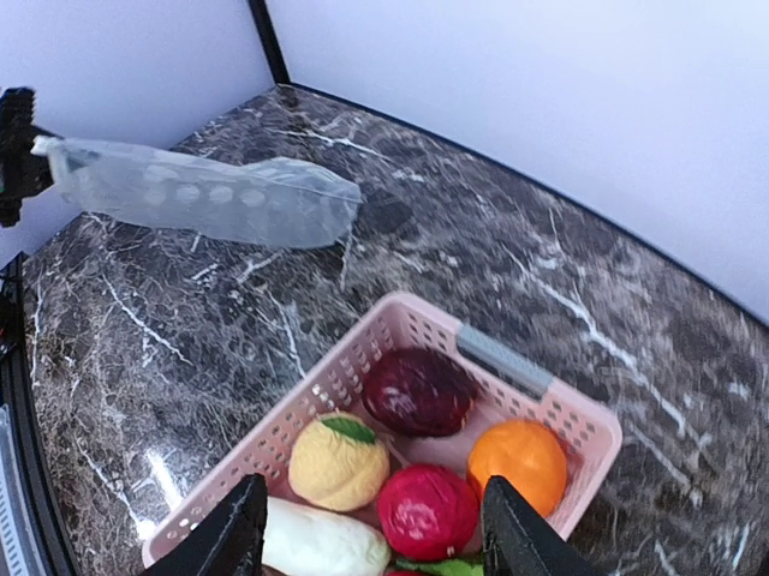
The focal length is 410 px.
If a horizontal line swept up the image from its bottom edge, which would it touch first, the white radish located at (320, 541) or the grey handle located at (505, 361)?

the white radish

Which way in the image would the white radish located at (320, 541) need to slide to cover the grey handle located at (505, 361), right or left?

right

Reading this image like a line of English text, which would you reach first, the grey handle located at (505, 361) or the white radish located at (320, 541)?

the white radish

